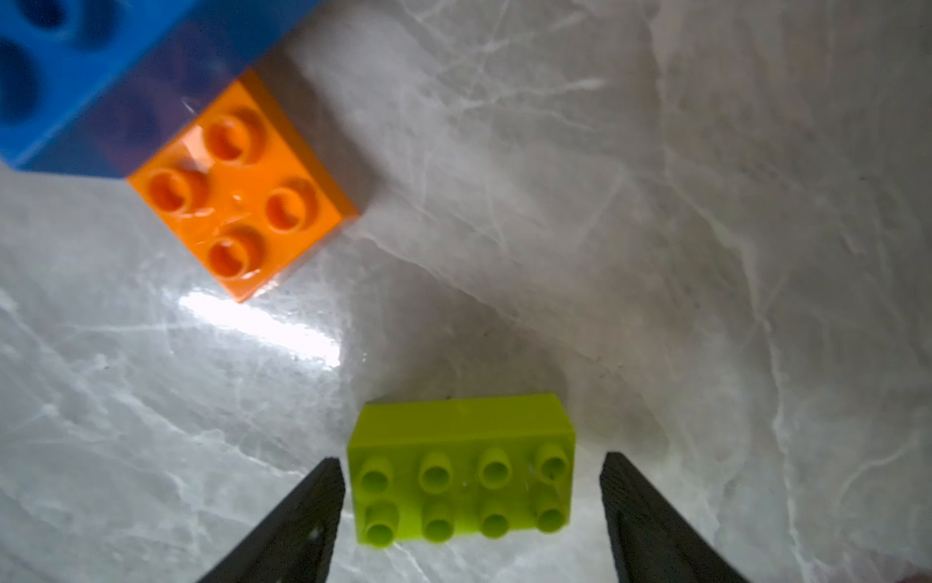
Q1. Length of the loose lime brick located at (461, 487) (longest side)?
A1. 6.3 cm end to end.

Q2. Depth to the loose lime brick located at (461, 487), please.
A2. Estimated at 9.2 cm.

